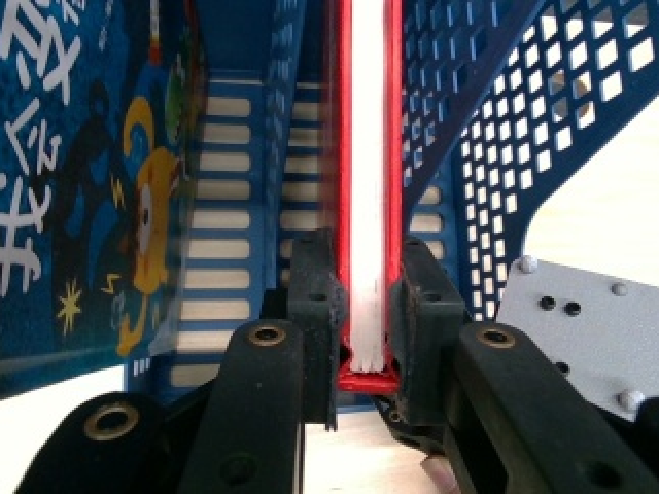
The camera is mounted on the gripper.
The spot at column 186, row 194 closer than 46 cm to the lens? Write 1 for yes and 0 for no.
1
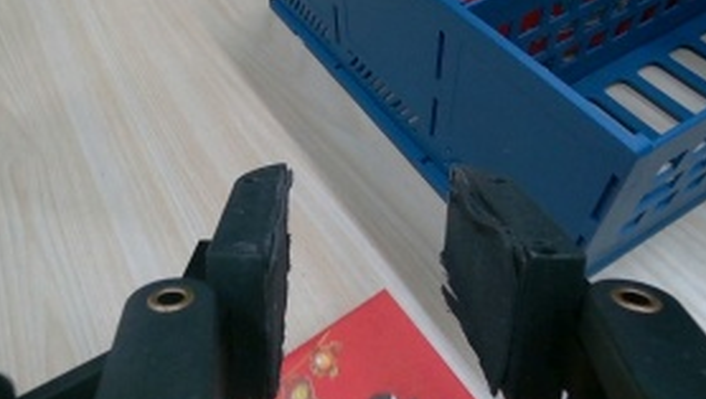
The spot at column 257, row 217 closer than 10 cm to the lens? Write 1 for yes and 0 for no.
1
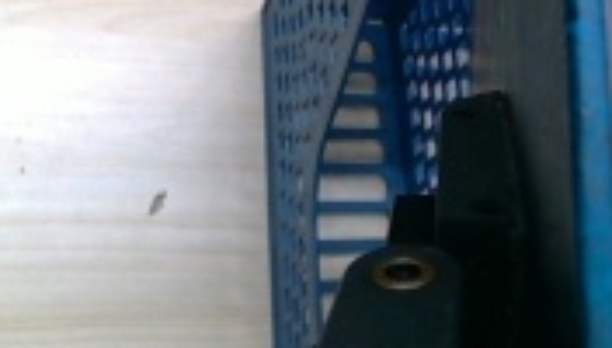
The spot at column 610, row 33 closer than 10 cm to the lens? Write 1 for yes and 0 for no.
1
